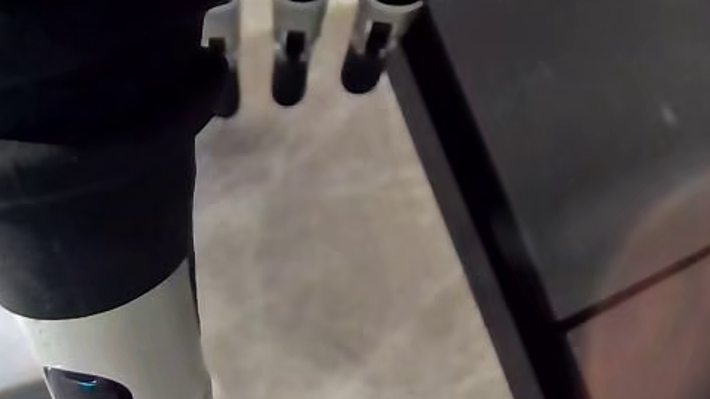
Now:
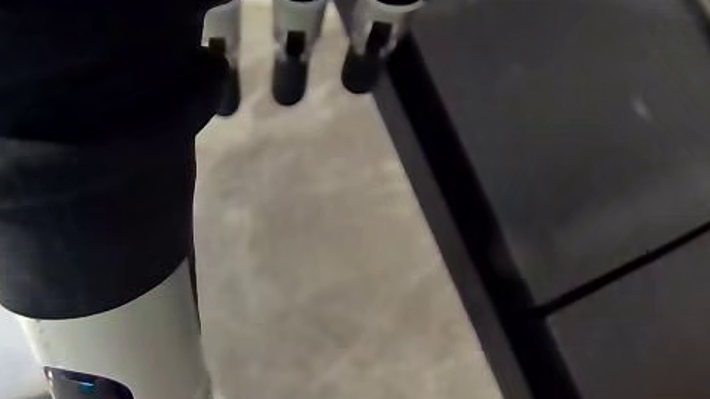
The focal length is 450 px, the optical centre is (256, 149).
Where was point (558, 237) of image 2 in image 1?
[581, 247]
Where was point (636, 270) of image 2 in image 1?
[658, 283]
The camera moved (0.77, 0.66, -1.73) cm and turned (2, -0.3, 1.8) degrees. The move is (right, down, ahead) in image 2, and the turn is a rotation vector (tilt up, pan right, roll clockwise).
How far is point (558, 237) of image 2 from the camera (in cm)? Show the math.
Same point in image 1: (581, 247)
Lens distortion: small
Without the rotation = (581, 247) rotated by (-2, 0.3, -1.8) degrees = (590, 254)
Shift in x = 590 - 558 = 32 px
Pixels from centre = 590 - 256 = 334 px
Depth = (focal length × move right - pixels from centre × move ahead) / shift = (450 × 0.77 - 334 × (-1.73)) / 32 = (346.5 - (-577.82)) / 32 = 924.32 / 32 = 28.9 cm
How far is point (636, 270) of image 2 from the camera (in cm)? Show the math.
Same point in image 1: (658, 283)
Lens distortion: small
Without the rotation = (658, 283) rotated by (-2, 0.3, -1.8) degrees = (671, 288)
Shift in x = 671 - 636 = 35 px
Pixels from centre = 671 - 256 = 415 px
Depth = (focal length × move right - pixels from centre × move ahead) / shift = (450 × 0.77 - 415 × (-1.73)) / 35 = (346.5 - (-717.95)) / 35 = 1064.45 / 35 = 30.4 cm
